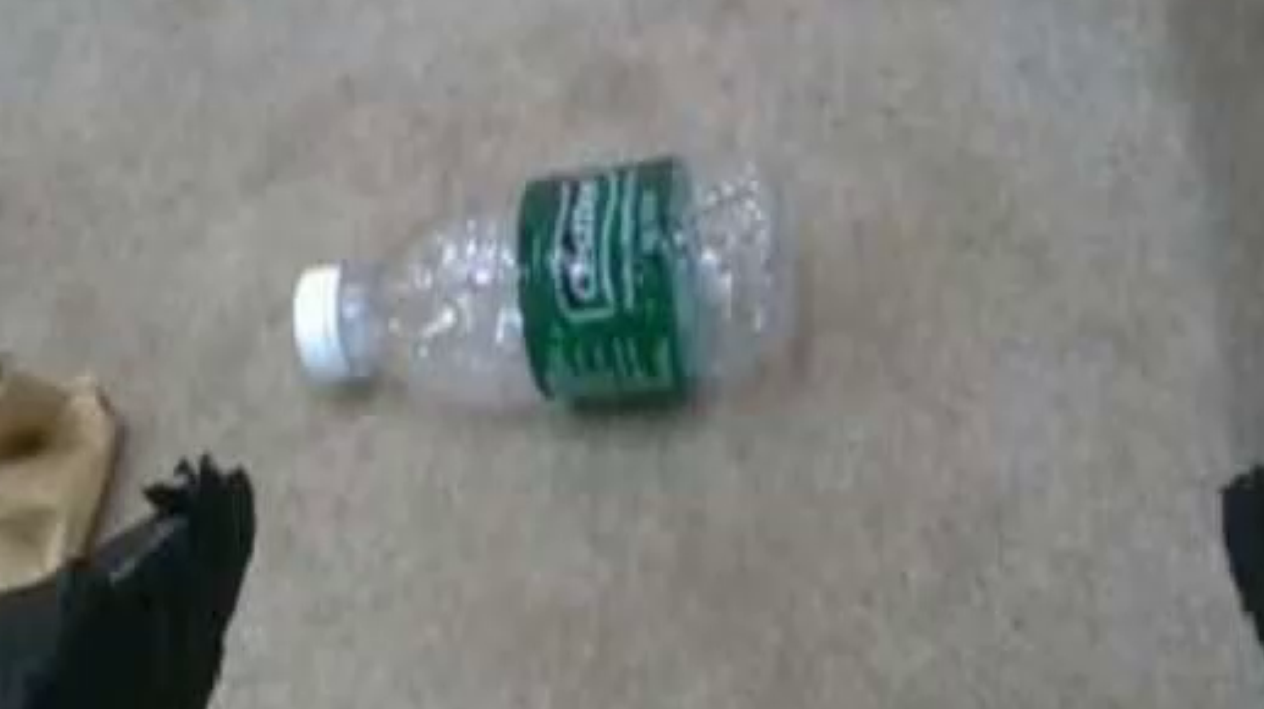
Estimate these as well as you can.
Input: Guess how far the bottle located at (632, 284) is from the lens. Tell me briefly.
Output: Looking through the camera, the bottle located at (632, 284) is about 39.8 cm away.
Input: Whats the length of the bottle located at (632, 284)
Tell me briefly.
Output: Measured along its longest side, the bottle located at (632, 284) is about 18.4 cm.
